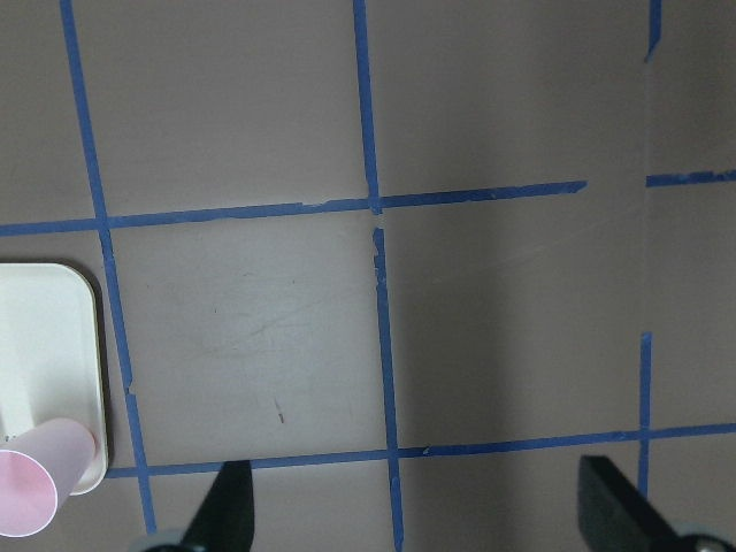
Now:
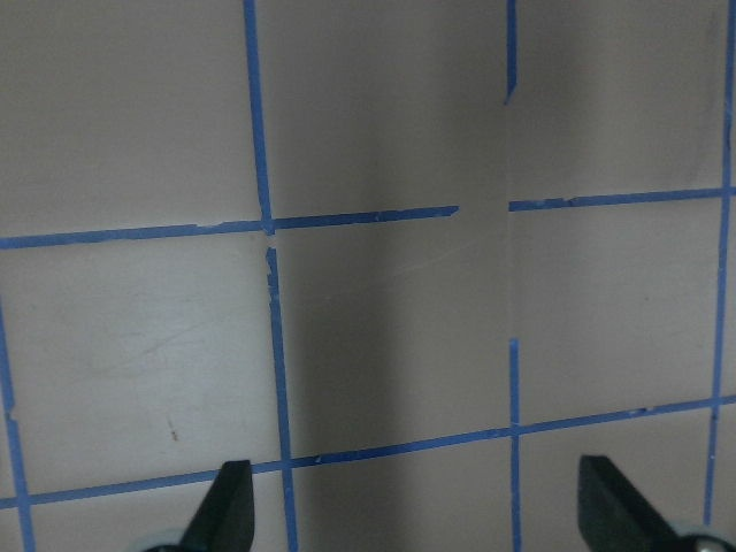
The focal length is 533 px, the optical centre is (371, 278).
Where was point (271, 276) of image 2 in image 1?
[378, 258]
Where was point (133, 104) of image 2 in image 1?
[242, 80]
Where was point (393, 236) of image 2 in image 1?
[511, 215]
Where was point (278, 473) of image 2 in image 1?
[384, 462]
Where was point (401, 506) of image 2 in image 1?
[512, 506]
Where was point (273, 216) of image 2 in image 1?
[380, 194]
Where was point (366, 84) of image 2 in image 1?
[484, 47]
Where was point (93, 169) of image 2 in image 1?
[204, 149]
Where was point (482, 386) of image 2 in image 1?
[608, 383]
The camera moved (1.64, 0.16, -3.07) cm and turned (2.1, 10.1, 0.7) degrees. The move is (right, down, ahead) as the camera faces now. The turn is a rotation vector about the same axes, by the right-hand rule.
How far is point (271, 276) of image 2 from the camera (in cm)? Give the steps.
Same point in image 1: (378, 258)
Lens distortion: small
With the camera's turn undone = (378, 258) rotated by (-2.1, -10.1, -0.7) degrees = (283, 278)
Shift in x = 283 - 271 = 12 px
Pixels from centre = 283 - 371 = -88 px
Depth = (focal length * move right - pixels from centre * move ahead) / shift = (533 * 1.64 - (-88) * (-3.07)) / 12 = (874.12 - 270.16) / 12 = 603.96 / 12 = 50.3 cm
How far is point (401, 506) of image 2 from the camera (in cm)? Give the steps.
Same point in image 1: (512, 506)
Lens distortion: small
With the camera's turn undone = (512, 506) rotated by (-2.1, -10.1, -0.7) degrees = (419, 521)
Shift in x = 419 - 401 = 18 px
Pixels from centre = 419 - 371 = 48 px
Depth = (focal length * move right - pixels from centre * move ahead) / shift = (533 * 1.64 - 48 * (-3.07)) / 18 = (874.12 - (-147.36)) / 18 = 1021.48 / 18 = 56.7 cm
